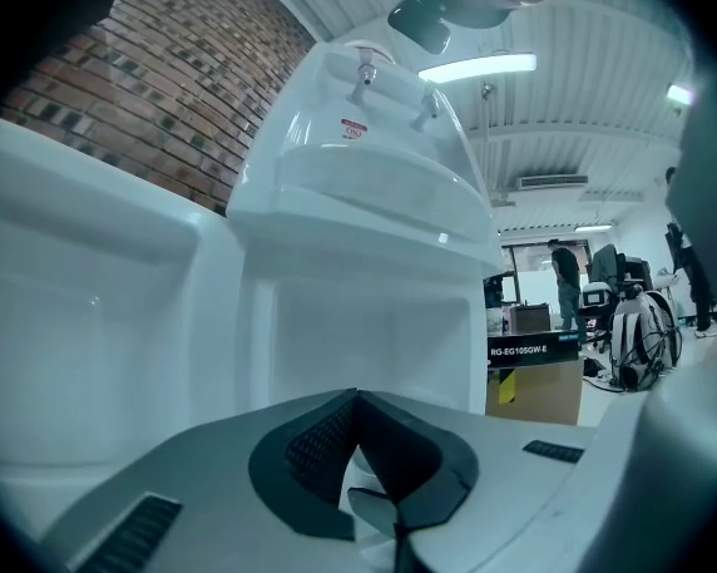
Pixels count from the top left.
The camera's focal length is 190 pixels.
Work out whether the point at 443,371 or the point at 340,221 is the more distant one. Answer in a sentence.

Between the point at 443,371 and the point at 340,221, the more distant from the lens is the point at 443,371.

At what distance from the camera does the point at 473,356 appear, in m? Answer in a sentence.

In this image, the depth of the point at 473,356 is roughly 0.209 m.

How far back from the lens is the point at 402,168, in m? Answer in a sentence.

The camera is separated from the point at 402,168 by 0.122 m.

